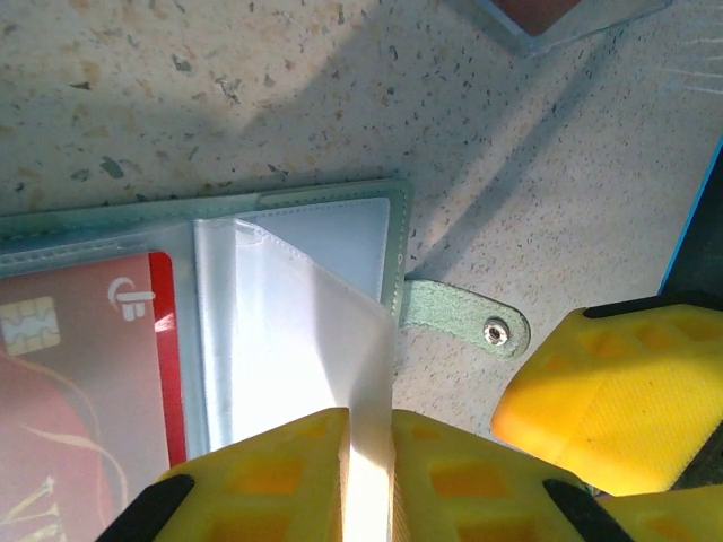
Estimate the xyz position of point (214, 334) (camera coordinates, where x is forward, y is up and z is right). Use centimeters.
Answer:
(11.2, -1.6, -3.8)

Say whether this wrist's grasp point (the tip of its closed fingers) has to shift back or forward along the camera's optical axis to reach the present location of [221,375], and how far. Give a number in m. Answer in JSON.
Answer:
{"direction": "forward", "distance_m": 0.026}

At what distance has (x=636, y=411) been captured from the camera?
3.93 inches

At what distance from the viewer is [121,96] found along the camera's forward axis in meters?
0.088

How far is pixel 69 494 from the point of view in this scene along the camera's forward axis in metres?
0.100

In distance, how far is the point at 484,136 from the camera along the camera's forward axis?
0.175m

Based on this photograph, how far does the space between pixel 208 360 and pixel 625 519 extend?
9.4cm

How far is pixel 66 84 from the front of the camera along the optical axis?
0.081m

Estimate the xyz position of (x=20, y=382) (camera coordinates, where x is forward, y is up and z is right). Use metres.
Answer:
(0.085, -0.022, -0.066)

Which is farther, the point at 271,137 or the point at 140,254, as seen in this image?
the point at 271,137

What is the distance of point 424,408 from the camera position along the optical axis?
0.222m

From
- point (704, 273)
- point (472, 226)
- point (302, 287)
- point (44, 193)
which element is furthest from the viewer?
point (704, 273)

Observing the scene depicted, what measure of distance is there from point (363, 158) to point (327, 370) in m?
0.067

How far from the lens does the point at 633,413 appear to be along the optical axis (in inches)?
3.94

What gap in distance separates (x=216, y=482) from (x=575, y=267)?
11.44 inches

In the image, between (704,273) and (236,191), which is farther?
(704,273)

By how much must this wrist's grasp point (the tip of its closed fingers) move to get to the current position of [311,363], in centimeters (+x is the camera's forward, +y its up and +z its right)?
(1.6, 1.1, -1.4)

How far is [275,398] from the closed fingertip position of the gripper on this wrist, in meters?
0.043

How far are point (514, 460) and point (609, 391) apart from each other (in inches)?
1.72

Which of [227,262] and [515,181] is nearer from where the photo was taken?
[227,262]

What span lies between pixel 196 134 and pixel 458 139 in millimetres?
100

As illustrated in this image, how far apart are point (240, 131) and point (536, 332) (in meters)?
0.247

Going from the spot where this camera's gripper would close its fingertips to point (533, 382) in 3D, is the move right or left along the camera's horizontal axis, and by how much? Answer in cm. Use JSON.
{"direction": "right", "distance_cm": 3.7}

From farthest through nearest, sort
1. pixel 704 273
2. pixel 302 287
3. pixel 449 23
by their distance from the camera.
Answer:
pixel 704 273, pixel 449 23, pixel 302 287

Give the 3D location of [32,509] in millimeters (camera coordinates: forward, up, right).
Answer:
(95, -52, -72)

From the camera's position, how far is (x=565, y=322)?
112 mm

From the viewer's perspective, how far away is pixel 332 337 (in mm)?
100
